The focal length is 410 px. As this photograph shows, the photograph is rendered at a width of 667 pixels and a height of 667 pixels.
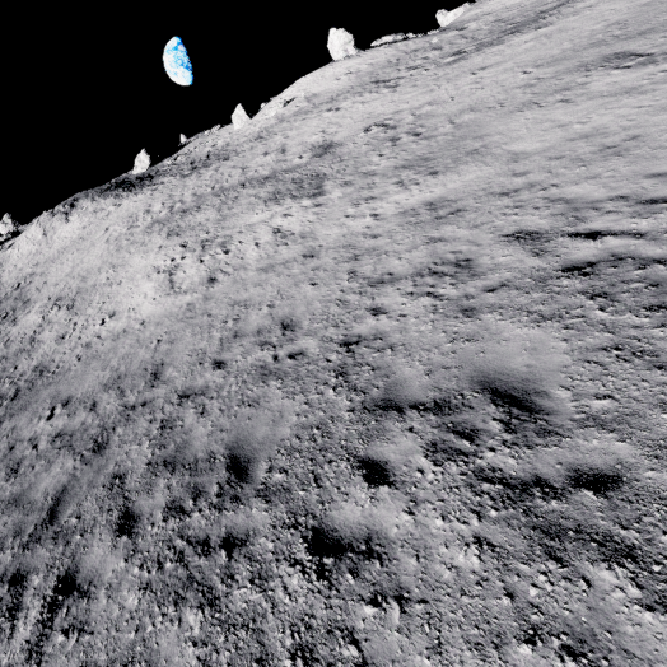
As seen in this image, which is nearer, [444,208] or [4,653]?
[4,653]

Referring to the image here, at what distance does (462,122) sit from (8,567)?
18416 millimetres

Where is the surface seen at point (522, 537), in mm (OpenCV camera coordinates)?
(1708, 1848, 3812)

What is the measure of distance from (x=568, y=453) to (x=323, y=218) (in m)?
12.5

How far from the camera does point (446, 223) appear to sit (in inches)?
411

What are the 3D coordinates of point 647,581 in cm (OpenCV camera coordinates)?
(235, 186, 320)

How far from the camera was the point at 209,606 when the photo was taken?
4.60 meters

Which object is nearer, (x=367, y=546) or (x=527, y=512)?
(x=527, y=512)

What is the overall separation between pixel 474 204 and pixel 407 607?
9.45m

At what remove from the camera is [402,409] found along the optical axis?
5868mm

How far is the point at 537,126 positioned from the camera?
41.0 feet

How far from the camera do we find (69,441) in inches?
391

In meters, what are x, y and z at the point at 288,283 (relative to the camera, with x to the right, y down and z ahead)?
(-1.37, -1.52, 12.07)

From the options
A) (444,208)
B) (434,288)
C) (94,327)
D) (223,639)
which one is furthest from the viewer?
(94,327)

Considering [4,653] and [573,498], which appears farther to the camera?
[4,653]

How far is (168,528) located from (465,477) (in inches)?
167

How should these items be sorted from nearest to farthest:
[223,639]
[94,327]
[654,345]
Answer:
[223,639]
[654,345]
[94,327]

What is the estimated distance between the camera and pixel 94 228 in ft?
127

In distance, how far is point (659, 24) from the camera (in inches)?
554

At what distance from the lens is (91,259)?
96.2 ft

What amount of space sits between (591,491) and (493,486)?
86 cm

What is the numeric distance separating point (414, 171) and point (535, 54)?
32.0 ft

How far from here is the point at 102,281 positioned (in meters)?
23.2
